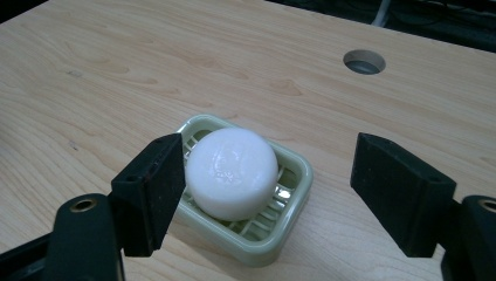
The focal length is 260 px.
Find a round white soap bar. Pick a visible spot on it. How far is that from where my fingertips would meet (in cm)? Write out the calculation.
Where the fingertips would meet: at (267, 155), depth: about 11.2 cm
Round white soap bar: at (232, 166), depth: about 17.4 cm
Forward = object depth - fingertip depth = 17.4 - 11.2 = 6.2 cm
Right of the fingertips: about -1.9 cm
Down from the fingertips: about 1.2 cm
Total distance = sqrt(forward^2 + right^2 + down^2) = sqrt(6.2^2 + (-1.9)^2 + 1.2^2) = 6.6 cm
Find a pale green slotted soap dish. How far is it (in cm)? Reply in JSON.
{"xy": [250, 238], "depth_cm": 17.7}
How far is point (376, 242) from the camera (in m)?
0.189
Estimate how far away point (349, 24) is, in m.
0.365
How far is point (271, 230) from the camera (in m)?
0.176
